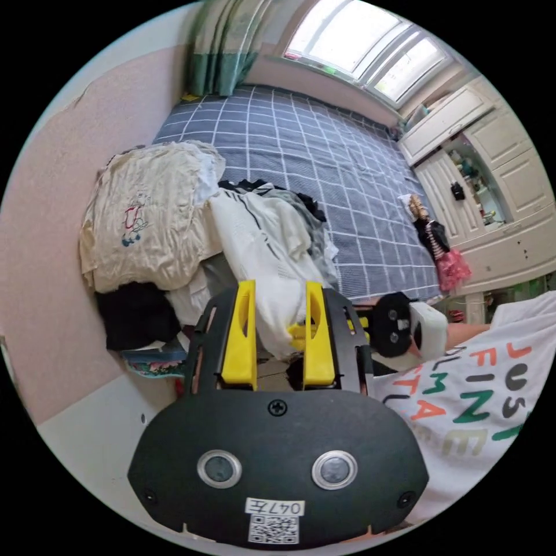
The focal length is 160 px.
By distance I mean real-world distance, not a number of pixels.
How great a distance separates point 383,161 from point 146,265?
1928mm

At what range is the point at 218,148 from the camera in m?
0.65

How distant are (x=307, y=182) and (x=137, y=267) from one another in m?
0.84

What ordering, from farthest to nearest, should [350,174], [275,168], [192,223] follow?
1. [350,174]
2. [275,168]
3. [192,223]

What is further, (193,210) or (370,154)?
(370,154)

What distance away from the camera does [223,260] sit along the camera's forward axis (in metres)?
0.39

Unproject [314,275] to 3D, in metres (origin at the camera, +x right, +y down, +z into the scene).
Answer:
(0.103, -0.022, 0.488)

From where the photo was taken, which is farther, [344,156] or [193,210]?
[344,156]

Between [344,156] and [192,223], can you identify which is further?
[344,156]

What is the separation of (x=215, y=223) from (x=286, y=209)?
21.7 centimetres

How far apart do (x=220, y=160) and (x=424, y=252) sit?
160.5 cm

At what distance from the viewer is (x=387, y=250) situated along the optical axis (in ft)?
2.91

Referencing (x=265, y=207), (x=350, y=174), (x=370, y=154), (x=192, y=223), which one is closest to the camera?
(x=192, y=223)

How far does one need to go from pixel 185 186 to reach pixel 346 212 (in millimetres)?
788

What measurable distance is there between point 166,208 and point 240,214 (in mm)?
219

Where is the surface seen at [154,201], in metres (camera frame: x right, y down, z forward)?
(-0.358, -0.230, 0.347)

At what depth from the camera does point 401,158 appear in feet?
4.20

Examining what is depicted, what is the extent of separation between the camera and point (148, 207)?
0.34 m

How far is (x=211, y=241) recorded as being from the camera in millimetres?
387

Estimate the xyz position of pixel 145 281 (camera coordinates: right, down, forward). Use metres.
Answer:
(-0.389, -0.004, 0.377)

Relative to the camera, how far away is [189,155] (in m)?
0.42

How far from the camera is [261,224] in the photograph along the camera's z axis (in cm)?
44.9

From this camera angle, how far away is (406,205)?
41.25 inches
